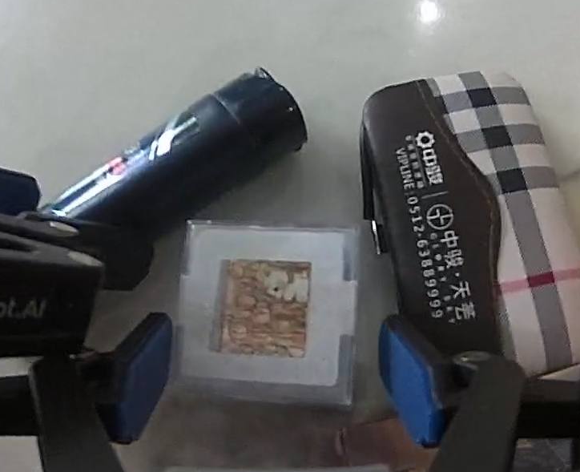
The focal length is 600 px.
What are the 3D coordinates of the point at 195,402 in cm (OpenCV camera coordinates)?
(-3.1, 5.6, 19.4)

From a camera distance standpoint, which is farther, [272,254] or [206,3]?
[206,3]

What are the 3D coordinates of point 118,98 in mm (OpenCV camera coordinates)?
(-72, -57, 241)

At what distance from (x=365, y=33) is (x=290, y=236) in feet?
0.434

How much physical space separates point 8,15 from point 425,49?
0.208m

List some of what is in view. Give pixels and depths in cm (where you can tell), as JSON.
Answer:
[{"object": "bottle", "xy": [200, 147], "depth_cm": 18.6}, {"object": "clear plastic case", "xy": [270, 307]}, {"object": "plaid glasses case", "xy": [521, 223]}]

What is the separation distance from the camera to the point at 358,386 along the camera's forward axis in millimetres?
187

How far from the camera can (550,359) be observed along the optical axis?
0.163 m

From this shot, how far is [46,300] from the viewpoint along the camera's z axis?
105mm

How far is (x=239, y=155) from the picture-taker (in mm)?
189

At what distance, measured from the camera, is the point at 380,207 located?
19.1 cm

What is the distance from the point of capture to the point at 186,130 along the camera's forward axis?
187 millimetres

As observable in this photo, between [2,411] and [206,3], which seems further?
[206,3]

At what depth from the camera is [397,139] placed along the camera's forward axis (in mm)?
194

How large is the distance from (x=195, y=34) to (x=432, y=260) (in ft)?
0.471

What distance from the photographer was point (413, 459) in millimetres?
155

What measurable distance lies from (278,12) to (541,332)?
167 millimetres

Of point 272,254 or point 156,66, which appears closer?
point 272,254
